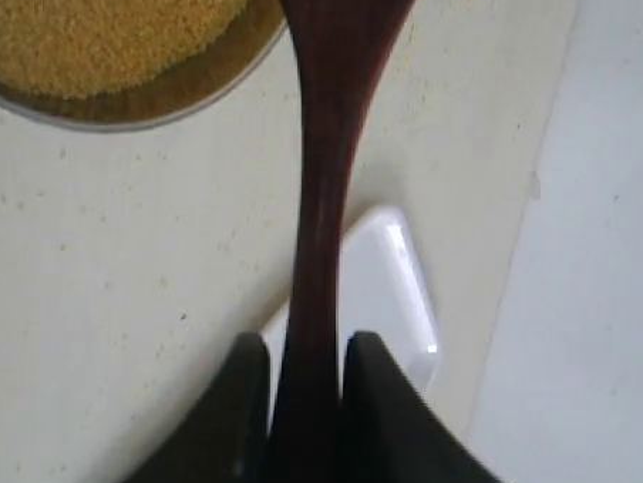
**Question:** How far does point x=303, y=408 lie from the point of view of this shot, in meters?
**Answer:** 0.105

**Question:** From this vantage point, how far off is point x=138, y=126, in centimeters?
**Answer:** 19.2

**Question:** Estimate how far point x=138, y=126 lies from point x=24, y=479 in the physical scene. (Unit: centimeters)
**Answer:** 17.9

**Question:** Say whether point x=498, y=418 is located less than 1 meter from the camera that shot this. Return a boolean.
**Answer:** True

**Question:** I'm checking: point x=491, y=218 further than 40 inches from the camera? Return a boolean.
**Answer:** False

